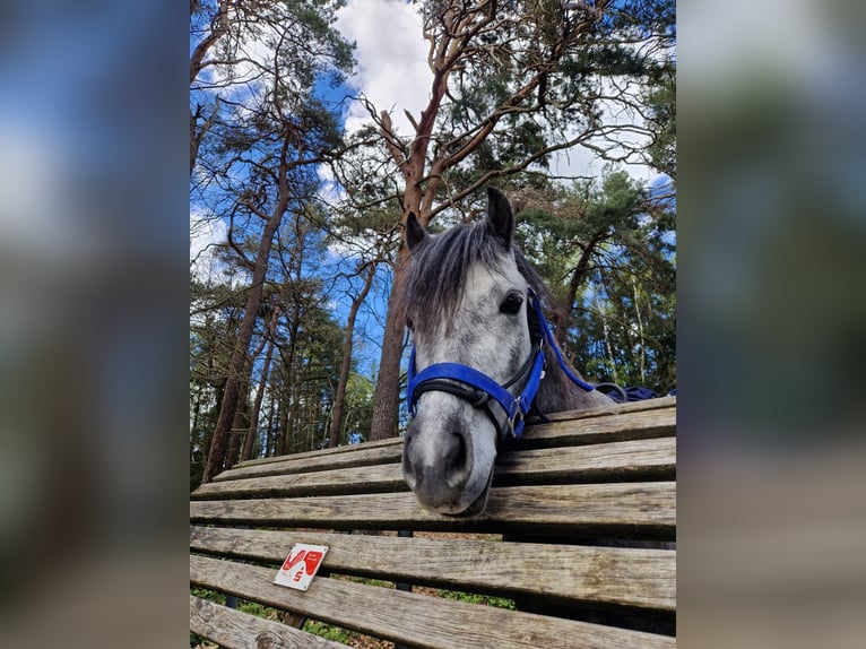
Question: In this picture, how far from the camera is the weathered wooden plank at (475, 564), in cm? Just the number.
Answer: 100.0

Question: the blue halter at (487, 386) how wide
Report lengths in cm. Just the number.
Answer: 27.0

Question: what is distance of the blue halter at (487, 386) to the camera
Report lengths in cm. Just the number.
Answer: 97.7

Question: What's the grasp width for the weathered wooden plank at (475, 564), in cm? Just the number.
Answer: 8.4

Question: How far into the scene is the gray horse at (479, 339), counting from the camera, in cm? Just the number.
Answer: 103.2

